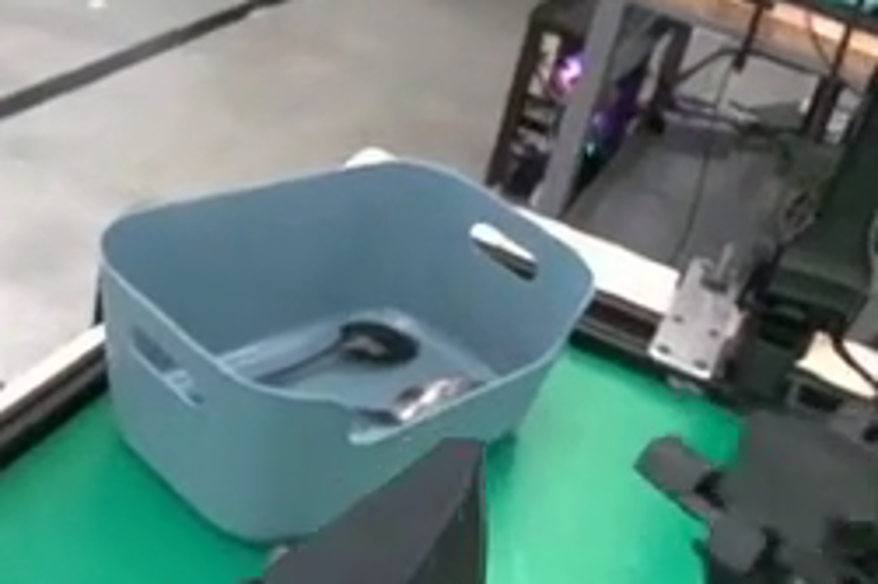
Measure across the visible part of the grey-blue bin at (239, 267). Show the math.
Real span ≈ 28.4 cm
Edges: (114, 395), (590, 296)
Apparent span = √((590 − 114)² + (395 − 296)²) = 486 px
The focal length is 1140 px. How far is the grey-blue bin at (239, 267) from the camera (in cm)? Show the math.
Distance = focal length × real span / apparent span = 1140 × 28.4 / 486 = 66.6 cm
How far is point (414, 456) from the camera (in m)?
0.625
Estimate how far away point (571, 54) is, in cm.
271.0
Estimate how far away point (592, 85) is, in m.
2.122
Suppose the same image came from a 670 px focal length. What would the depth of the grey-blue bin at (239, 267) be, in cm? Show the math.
Distance = focal length × real span / apparent span = 670 × 28.4 / 486 = 39.2 cm
